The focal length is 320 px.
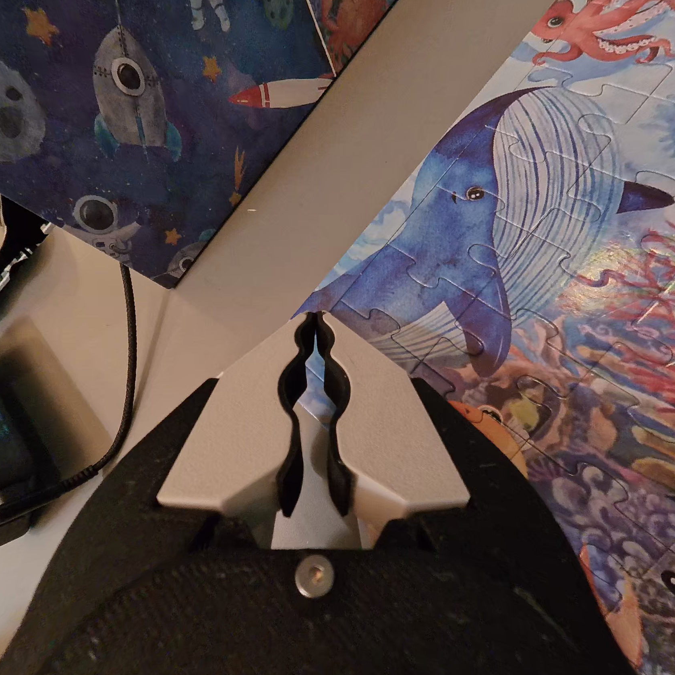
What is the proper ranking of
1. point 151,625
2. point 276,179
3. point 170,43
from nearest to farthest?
point 151,625 → point 170,43 → point 276,179

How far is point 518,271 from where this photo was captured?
138 millimetres

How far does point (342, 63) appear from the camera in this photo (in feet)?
0.616

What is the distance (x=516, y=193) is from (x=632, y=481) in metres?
0.117

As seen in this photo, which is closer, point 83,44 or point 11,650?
point 11,650

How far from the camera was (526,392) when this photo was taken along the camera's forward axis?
0.413 ft

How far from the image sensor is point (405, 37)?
0.606 ft

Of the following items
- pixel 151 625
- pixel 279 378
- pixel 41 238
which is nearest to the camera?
pixel 151 625

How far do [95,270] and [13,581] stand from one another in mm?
183

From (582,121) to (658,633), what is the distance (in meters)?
0.187

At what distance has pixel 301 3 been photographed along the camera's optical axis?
15.8 cm

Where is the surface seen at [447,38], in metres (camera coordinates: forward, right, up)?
(0.178, 0.055, 0.151)

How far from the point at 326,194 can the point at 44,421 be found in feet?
0.692

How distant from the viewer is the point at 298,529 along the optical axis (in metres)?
0.133

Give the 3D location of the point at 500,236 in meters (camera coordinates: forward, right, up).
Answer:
(0.144, 0.068, 0.042)

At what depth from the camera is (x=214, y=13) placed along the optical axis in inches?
5.36

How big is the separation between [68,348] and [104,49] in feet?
0.517

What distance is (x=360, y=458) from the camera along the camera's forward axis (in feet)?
0.237

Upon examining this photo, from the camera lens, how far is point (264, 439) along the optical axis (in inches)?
2.98

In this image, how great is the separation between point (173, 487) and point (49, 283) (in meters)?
0.230

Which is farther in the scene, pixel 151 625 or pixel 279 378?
pixel 279 378

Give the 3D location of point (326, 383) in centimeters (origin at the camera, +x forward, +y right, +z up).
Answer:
(11.4, -0.4, -1.7)

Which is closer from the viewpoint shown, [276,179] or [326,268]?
[326,268]
